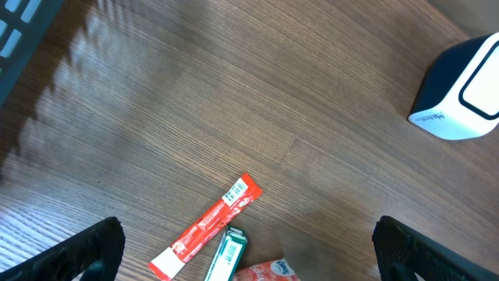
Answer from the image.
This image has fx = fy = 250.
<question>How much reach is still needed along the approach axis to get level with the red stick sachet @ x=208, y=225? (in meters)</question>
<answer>0.157 m</answer>
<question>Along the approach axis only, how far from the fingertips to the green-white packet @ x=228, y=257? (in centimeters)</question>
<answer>12.4 cm</answer>
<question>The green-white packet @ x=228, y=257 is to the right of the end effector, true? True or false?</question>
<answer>False</answer>
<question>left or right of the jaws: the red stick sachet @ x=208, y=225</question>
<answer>Left</answer>
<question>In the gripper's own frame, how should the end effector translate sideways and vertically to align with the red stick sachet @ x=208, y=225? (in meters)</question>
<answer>0.049 m to the left, 0.153 m down</answer>
